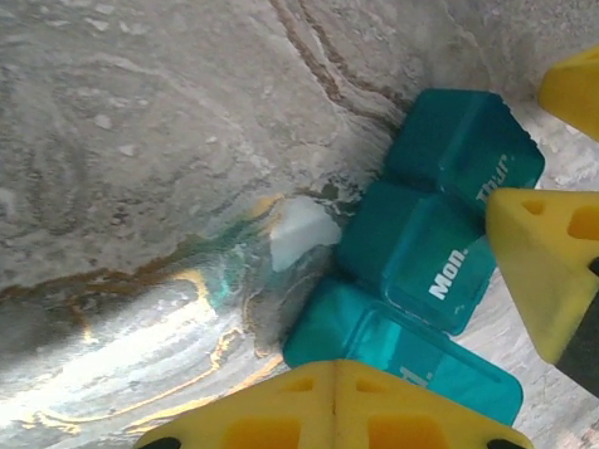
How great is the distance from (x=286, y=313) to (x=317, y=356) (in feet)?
0.05

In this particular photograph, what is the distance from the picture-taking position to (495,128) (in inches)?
4.72

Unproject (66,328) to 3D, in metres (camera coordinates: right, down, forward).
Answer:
(-0.046, 0.020, 0.100)

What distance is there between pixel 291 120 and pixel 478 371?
0.08m

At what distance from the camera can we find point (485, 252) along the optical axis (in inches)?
5.10

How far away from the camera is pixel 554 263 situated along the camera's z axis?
3.88 inches

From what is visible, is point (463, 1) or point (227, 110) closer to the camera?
point (227, 110)

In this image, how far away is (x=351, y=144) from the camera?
0.415 ft

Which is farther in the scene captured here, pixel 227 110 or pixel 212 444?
pixel 227 110

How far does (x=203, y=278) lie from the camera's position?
0.11m

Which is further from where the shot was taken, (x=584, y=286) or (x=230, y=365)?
(x=230, y=365)

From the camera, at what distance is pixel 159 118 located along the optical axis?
0.10m

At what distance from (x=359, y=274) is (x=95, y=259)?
2.37 inches

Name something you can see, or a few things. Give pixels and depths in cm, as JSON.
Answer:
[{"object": "teal pill box", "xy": [414, 248], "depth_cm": 11.7}]

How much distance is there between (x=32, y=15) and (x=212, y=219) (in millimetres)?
51

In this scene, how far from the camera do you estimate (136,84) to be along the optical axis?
9.4cm

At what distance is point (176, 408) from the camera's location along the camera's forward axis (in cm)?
12.0

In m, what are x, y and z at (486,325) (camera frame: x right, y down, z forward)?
(0.072, 0.039, 0.187)
